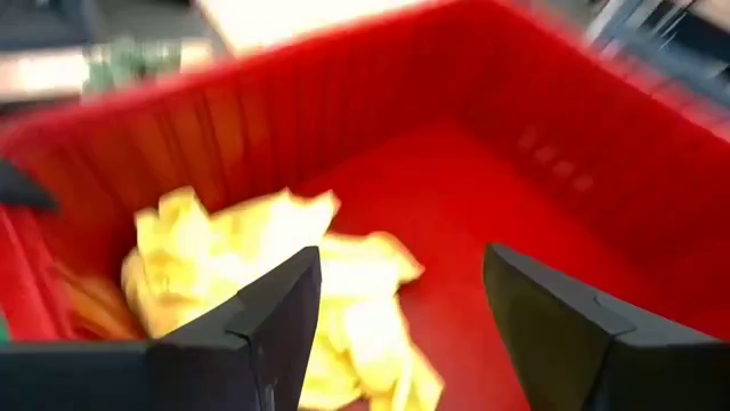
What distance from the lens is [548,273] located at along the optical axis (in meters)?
0.082

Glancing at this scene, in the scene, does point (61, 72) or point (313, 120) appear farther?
point (61, 72)

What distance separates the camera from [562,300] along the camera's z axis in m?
0.069

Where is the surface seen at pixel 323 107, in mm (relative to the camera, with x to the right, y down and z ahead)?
(-43, -104, 389)

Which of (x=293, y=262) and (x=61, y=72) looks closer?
(x=293, y=262)

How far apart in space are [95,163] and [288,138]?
0.171 metres

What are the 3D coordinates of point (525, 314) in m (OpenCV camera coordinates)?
(0.036, 0.024, 0.081)

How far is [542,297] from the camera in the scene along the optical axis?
74 mm

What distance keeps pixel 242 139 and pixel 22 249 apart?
0.183 meters

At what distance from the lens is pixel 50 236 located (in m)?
0.248

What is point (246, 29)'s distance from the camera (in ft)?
2.244

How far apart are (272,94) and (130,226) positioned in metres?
0.171

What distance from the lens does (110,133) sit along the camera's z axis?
10.28 inches

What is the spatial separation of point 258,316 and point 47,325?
18.8cm

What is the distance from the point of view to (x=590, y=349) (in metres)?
0.062

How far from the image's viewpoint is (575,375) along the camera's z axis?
0.066 meters

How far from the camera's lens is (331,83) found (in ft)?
1.226

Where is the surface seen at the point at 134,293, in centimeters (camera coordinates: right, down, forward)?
(-18.6, 7.0, 29.6)

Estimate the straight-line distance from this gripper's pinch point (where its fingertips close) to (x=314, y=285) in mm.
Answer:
29

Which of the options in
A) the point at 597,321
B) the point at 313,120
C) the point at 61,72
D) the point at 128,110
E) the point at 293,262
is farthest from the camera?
the point at 61,72

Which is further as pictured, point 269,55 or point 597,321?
point 269,55

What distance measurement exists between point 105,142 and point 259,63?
12.9 cm

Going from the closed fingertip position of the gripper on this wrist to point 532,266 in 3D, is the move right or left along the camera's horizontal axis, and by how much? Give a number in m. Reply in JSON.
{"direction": "right", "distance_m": 0.029}

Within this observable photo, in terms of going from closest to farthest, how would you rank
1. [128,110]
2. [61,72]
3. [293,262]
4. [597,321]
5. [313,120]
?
1. [597,321]
2. [293,262]
3. [128,110]
4. [313,120]
5. [61,72]

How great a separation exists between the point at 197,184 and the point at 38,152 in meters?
0.122

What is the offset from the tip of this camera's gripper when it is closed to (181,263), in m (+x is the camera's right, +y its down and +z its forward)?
(-0.160, 0.028, 0.193)

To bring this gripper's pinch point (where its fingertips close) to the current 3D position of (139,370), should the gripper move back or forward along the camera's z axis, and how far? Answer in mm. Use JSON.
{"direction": "back", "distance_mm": 75}
